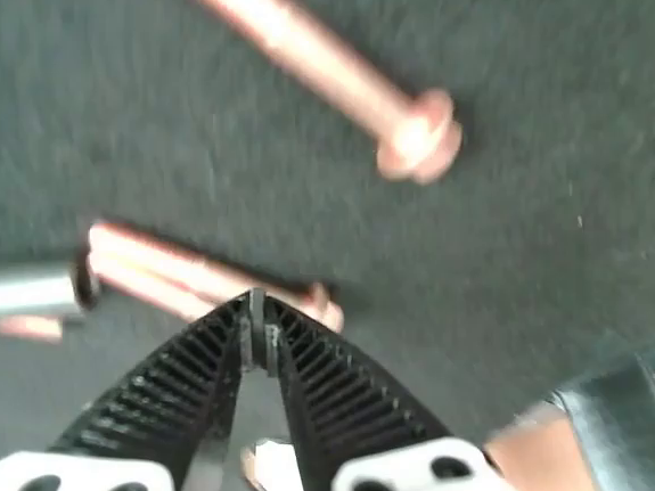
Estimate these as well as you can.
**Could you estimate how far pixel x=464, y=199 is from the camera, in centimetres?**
around 14.9 cm

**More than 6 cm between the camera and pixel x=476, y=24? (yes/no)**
yes

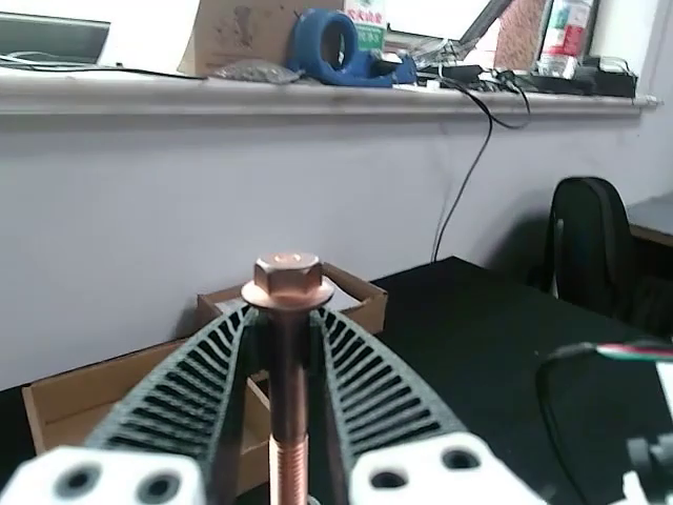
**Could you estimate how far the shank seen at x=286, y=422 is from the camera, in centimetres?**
around 13.7 cm

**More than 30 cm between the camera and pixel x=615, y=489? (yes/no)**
yes

